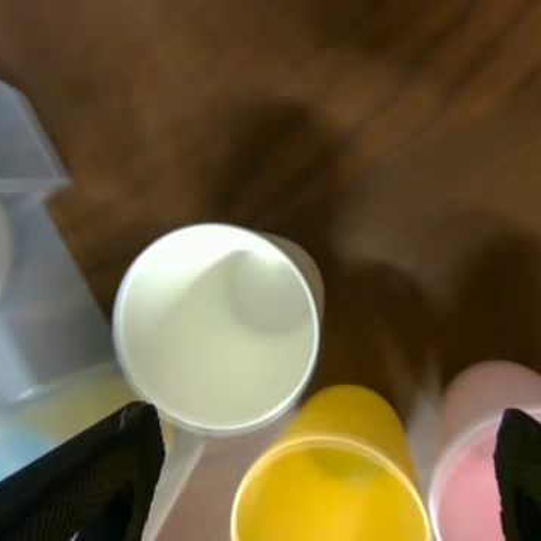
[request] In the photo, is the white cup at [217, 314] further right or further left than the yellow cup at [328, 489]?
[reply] Left
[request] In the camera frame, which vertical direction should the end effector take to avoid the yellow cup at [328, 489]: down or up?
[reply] Up
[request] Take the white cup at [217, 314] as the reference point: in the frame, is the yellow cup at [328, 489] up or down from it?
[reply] Down
